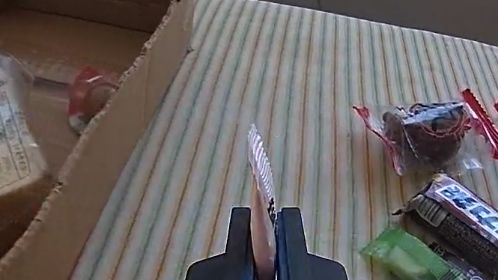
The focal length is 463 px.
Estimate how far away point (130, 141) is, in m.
0.219
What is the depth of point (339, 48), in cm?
33.4
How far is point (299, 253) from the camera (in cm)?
9.7
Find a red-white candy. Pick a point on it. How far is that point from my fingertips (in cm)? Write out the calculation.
Where the fingertips would meet: pixel (263, 223), depth ≈ 13.1 cm
Red-white candy: pixel (91, 92), depth ≈ 24.0 cm
Forward = object depth - fingertip depth = 24.0 - 13.1 = 10.9 cm
Right of the fingertips ≈ -9.4 cm
Down from the fingertips ≈ -4.0 cm
Total distance = √(forward² + right² + down²) = √(10.9² + (-9.4)² + (-4.0)²) = 14.9 cm
